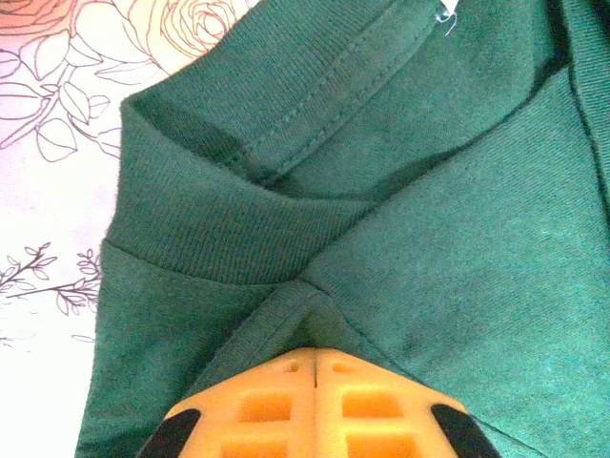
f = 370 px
**distance left right from fingers to the green cloth at (369, 185)? Say it as you would aloud.**
Right thirteen millimetres.

**I want to know how far the green cloth at (369, 185) is from the camera. Say it as you would aloud.**
Eighty-eight millimetres.

**In the image seen by the wrist camera, must the arm shift upward or downward to aim at the green cloth at (369, 185)?**
Up.

